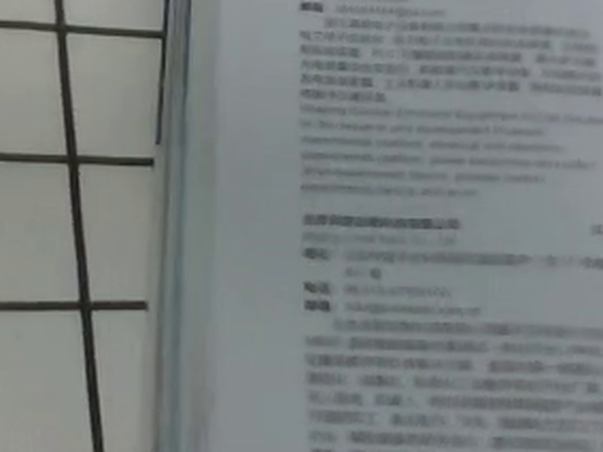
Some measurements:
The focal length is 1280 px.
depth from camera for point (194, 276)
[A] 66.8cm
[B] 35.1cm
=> [B] 35.1cm
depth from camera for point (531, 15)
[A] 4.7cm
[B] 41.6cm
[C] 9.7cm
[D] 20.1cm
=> [B] 41.6cm
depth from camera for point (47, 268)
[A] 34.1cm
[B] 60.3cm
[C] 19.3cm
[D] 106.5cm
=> [A] 34.1cm
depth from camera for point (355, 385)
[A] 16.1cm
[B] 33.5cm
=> [B] 33.5cm
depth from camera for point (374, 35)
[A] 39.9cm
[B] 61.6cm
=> [A] 39.9cm
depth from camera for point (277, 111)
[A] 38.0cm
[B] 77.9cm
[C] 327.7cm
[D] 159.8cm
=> [A] 38.0cm
